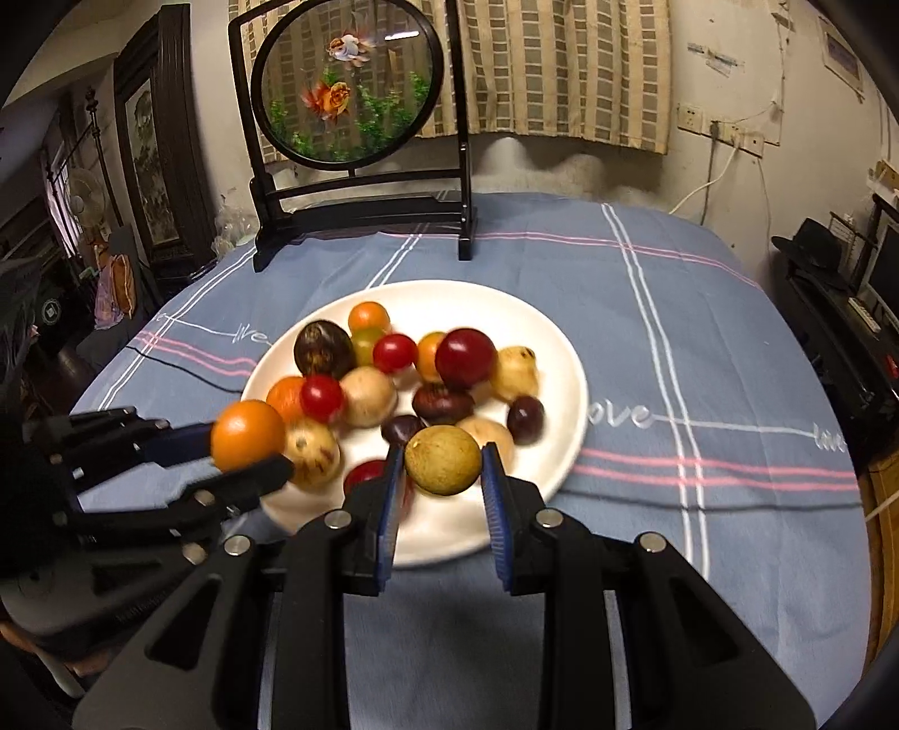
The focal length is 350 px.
Input: Planning a pinch grasp on the yellow-brown round fruit at (441, 455): how wide is it?
Output: 2.5 cm.
Input: Which of the two, the white plate or the yellow-brown round fruit at (441, 455), is further from the camera?
Options: the white plate | the yellow-brown round fruit
Output: the white plate
Input: camera to the small orange fruit at (248, 432) distance pls
Options: 25.1 cm | 12.6 cm | 35.3 cm | 17.8 cm
Output: 12.6 cm
